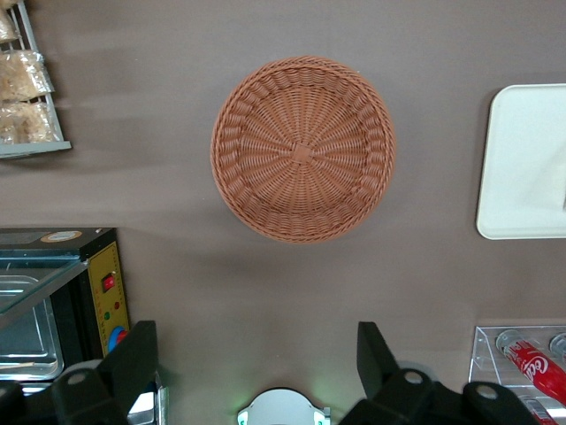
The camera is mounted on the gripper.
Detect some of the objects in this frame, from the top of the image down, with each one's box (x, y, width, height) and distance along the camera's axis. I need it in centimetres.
1. gray metal rack: [0, 0, 72, 158]; 52.3 cm
2. packaged bread: [0, 50, 53, 51]; 54.3 cm
3. round wicker basket: [211, 57, 184, 186]; 58.3 cm
4. white rectangular tray: [477, 84, 89, 155]; 60.7 cm
5. packaged bread: [0, 102, 59, 41]; 55.7 cm
6. black toaster oven: [0, 228, 129, 163]; 53.3 cm
7. metal baking tray: [0, 276, 64, 105]; 59.3 cm
8. clear plastic bin: [469, 326, 97, 99]; 70.0 cm
9. red Coca-Cola bottle: [496, 329, 70, 77]; 58.3 cm

